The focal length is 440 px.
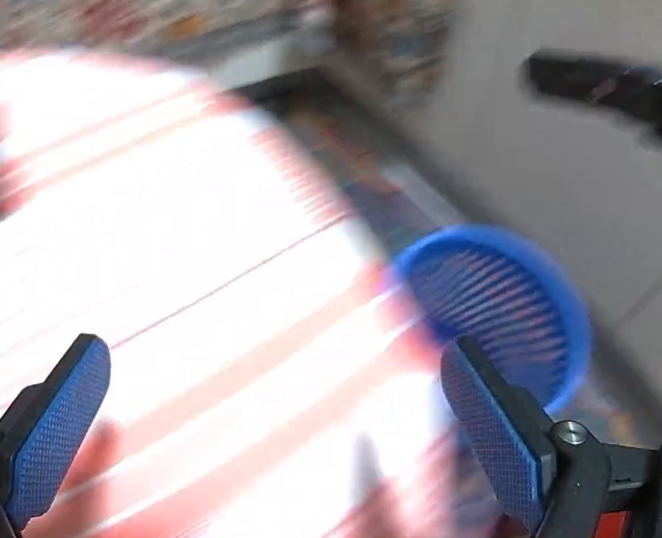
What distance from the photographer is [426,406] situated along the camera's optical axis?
179 millimetres

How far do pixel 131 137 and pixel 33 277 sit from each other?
11.5 centimetres

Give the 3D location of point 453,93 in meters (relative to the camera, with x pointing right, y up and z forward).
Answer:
(0.224, 0.300, 0.708)

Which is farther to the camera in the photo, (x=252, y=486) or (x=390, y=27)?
(x=390, y=27)

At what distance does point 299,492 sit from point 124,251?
0.138 metres

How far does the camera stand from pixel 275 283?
0.203 metres

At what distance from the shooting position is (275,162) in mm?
254

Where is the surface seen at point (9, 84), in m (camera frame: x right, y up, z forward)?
(-0.263, 0.147, 0.266)

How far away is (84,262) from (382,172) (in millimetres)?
822

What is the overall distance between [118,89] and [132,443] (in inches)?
10.02

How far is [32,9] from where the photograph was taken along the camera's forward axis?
461 mm

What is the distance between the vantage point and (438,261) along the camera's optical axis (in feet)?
1.807

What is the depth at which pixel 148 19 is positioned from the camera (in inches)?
23.94

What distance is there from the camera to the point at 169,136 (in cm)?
25.3

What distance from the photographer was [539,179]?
26.06 inches

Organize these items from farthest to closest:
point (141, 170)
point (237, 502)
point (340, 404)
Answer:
point (141, 170), point (340, 404), point (237, 502)

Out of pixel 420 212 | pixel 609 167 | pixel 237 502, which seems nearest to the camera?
pixel 237 502

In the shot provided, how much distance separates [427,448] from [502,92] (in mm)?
625

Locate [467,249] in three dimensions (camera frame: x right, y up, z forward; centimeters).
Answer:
(17.4, 2.2, 54.0)

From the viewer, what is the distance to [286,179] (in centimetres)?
24.6

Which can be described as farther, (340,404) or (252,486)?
(340,404)

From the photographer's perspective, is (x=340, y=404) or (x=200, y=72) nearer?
(x=340, y=404)

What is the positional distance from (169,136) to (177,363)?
0.153 m
